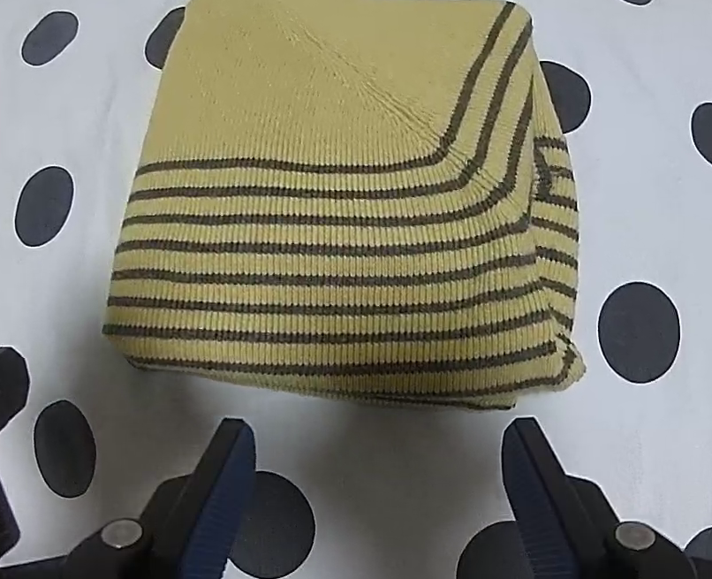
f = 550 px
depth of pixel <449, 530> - 301 millimetres
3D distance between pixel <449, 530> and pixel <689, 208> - 283 millimetres
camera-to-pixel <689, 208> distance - 343 millimetres
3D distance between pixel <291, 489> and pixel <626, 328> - 237 millimetres
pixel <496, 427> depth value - 315 millimetres
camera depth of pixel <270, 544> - 303 millimetres
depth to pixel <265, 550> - 302 millimetres
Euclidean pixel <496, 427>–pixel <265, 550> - 160 millimetres
